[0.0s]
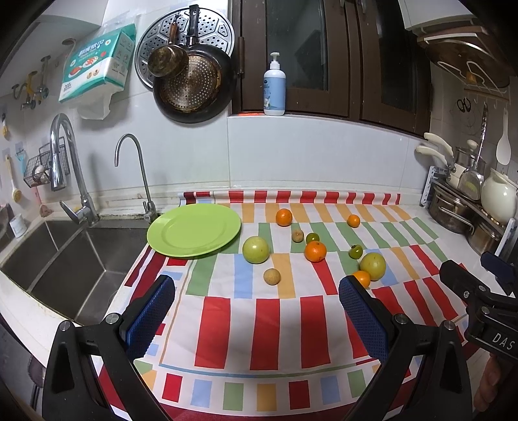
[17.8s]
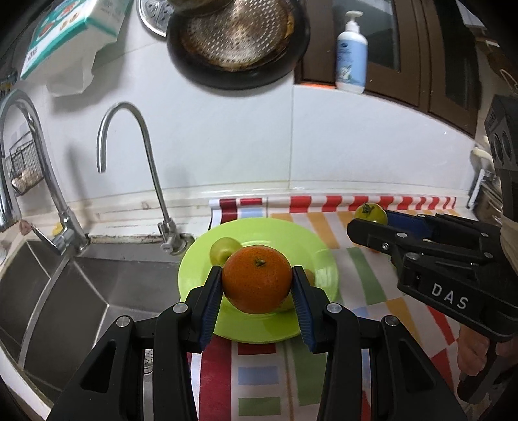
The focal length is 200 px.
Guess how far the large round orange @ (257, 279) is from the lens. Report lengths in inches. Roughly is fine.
About 4 inches
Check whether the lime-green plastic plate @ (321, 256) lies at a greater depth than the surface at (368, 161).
No
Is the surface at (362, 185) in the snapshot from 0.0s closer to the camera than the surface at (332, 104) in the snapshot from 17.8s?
No
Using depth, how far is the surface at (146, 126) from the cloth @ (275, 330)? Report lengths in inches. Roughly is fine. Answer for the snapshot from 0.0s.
About 24 inches
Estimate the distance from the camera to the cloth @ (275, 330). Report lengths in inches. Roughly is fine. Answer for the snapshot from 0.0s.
About 10 inches
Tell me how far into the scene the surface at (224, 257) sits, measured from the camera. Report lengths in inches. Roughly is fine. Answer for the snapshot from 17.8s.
About 10 inches
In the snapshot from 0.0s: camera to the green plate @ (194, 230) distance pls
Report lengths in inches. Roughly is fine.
About 18 inches
